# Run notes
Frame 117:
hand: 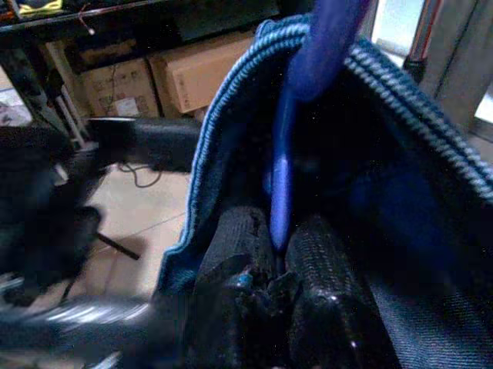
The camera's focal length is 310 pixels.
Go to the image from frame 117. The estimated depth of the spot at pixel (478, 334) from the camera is 7.6 centimeters.
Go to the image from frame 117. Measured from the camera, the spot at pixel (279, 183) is 7.3 centimeters away.
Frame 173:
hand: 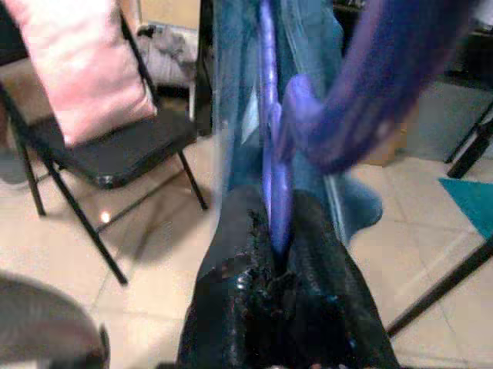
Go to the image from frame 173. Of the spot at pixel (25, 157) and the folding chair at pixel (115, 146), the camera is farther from the spot at pixel (25, 157).
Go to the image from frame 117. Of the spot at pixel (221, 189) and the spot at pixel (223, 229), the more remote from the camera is the spot at pixel (221, 189).
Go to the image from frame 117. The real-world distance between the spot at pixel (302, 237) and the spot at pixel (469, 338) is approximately 5.2 centimeters.
